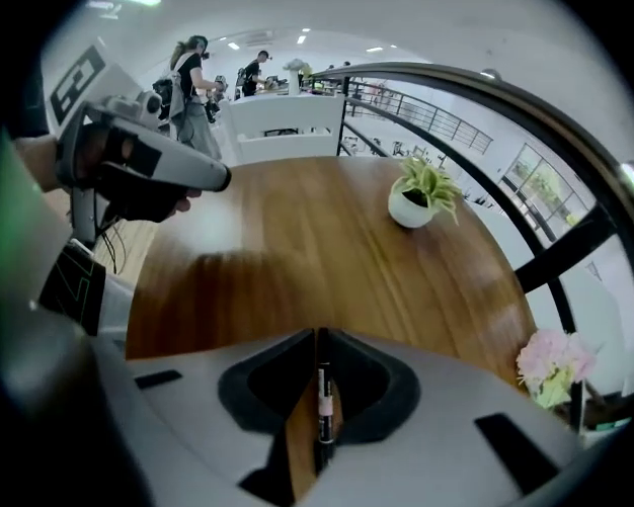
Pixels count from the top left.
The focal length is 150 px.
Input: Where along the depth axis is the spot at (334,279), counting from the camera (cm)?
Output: 15 cm
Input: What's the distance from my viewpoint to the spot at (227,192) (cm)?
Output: 22 cm
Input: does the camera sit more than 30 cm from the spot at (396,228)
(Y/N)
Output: N
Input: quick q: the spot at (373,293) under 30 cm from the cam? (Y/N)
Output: Y
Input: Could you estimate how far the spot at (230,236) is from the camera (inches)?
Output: 7 in
